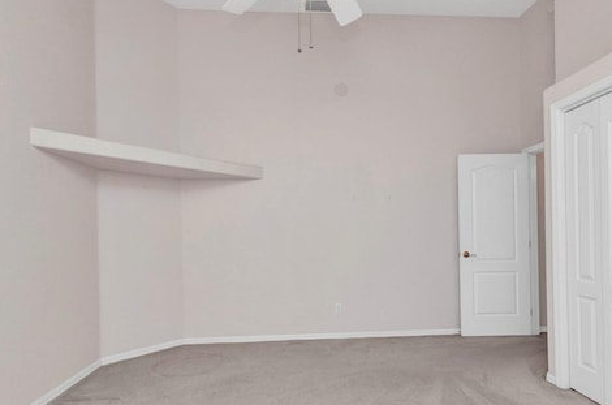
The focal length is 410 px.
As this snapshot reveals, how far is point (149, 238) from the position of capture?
14.4 ft

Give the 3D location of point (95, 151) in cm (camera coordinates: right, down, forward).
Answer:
(-162, -39, 317)

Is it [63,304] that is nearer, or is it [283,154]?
[63,304]

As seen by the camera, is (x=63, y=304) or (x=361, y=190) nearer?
(x=63, y=304)

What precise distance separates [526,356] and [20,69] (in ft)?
16.4

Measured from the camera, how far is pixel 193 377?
3526 mm

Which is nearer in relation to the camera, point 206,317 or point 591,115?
point 591,115

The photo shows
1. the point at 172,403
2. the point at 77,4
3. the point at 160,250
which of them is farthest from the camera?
the point at 160,250

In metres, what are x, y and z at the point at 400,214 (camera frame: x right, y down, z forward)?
(1.14, 0.15, 4.90)

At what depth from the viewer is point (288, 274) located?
476cm

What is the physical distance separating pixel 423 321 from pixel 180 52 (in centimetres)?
427

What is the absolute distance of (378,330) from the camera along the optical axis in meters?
4.78

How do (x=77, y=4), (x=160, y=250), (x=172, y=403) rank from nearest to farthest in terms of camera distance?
(x=172, y=403)
(x=77, y=4)
(x=160, y=250)

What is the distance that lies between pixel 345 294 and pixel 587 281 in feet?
8.13

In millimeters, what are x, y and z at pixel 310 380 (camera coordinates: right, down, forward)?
(40, 1525, 3389)

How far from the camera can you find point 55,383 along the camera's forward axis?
10.3ft

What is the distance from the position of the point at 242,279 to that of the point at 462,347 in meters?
2.55

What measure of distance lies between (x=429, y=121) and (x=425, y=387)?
3.10 metres

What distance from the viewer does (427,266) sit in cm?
487

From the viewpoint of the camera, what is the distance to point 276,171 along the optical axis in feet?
15.9

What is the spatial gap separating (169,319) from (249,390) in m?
1.70

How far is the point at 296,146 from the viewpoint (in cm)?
489

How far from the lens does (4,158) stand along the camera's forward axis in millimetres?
2727
